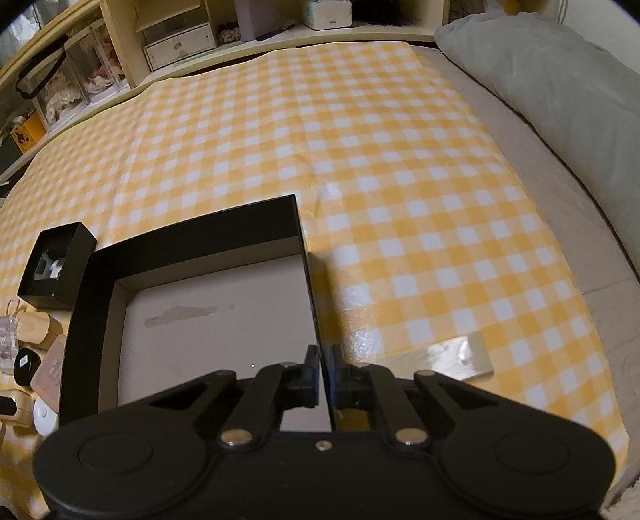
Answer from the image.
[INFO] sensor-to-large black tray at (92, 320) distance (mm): 196
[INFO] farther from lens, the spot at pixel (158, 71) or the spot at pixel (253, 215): spot at pixel (158, 71)
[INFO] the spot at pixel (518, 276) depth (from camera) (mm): 228
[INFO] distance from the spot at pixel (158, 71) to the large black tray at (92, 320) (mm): 618
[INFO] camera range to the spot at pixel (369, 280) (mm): 239
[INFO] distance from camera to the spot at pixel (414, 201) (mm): 274
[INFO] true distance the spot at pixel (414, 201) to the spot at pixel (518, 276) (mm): 122
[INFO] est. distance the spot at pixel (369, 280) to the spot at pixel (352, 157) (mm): 152
